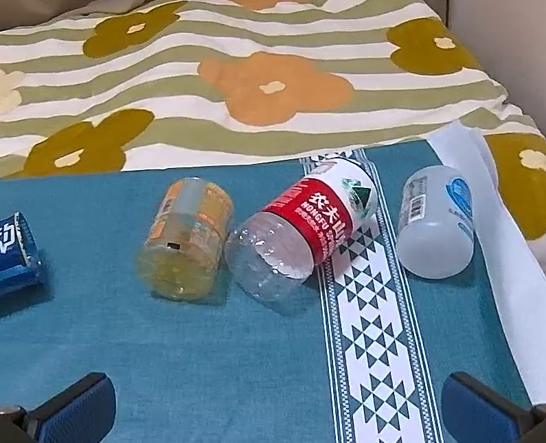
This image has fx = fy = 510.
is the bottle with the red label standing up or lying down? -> it's lying on its side.
Which is nearer in depth, pixel column 170, row 336 or pixel column 273, row 3? -> pixel column 170, row 336
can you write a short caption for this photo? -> a robot gripper faces a row of bottles and a blue can lying on a teal cloth.
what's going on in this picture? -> some plastic bottles and part of a blue can are lying on a teal cloth with a patterned strip, with a striped floral fabric behind them and two dark gripper fingers at the bottom.
Depth reading at the cloth-covered table at column 411, row 385, in cm? -> 32.8
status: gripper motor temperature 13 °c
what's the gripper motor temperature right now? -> 13 °c
Which of pixel column 397, row 51 and pixel column 67, row 296 is at the front, depth-wise? -> pixel column 67, row 296
